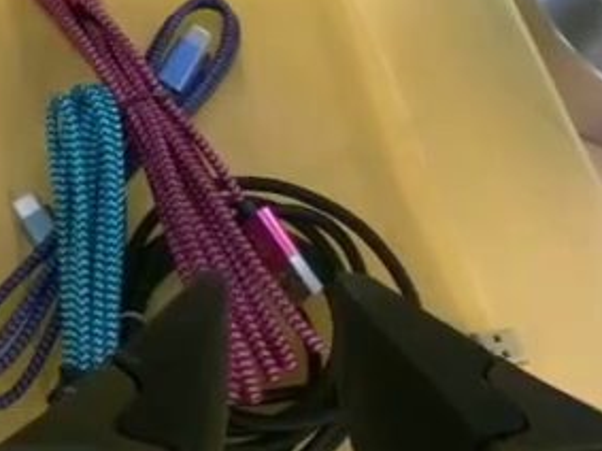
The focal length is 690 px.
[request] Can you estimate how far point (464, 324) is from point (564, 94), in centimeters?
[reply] ~9.1 cm
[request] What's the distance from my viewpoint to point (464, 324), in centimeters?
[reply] It's about 23.8 cm away.
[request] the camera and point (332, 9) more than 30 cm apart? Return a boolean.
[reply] false
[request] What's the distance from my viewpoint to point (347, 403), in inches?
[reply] Around 4.0 in.
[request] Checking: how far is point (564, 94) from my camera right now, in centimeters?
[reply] Estimated at 25.6 cm.
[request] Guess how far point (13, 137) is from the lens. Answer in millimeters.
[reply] I'd estimate 217 mm.
